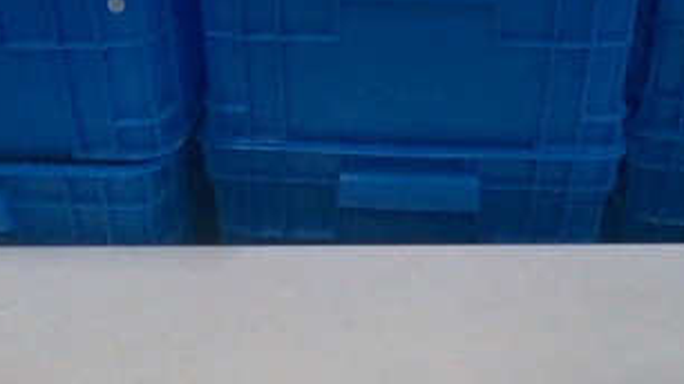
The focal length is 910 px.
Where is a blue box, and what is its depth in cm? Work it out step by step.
Location: (285, 193)
Edge pixels: (216, 188), (604, 203)
Apparent size = sqrt((604 - 216)^2 + (203 - 188)^2) = 388 px
Actual size: about 29.1 cm
Distance = focal length * actual size / apparent size = 910 * 29.1 / 388 = 68.2 cm
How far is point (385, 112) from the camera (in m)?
0.644
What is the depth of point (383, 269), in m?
0.608
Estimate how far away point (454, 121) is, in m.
0.646
